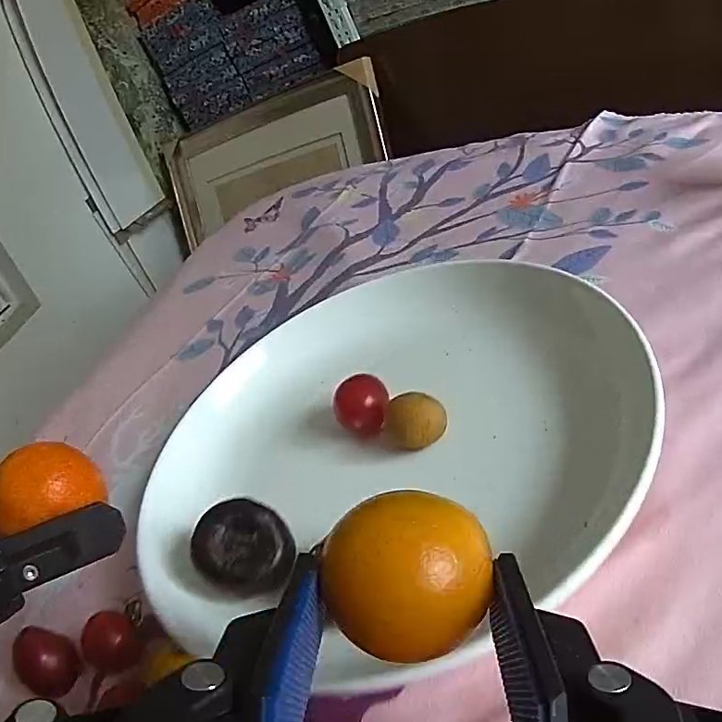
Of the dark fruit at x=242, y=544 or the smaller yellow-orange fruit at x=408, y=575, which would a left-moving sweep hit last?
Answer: the dark fruit
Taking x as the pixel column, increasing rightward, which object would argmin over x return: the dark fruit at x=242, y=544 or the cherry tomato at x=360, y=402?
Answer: the dark fruit
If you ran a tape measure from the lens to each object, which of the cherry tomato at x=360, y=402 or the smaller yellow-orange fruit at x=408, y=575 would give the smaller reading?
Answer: the smaller yellow-orange fruit
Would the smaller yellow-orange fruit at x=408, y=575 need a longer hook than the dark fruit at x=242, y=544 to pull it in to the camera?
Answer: no
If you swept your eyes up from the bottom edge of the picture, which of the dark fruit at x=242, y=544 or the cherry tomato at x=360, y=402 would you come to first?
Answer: the dark fruit
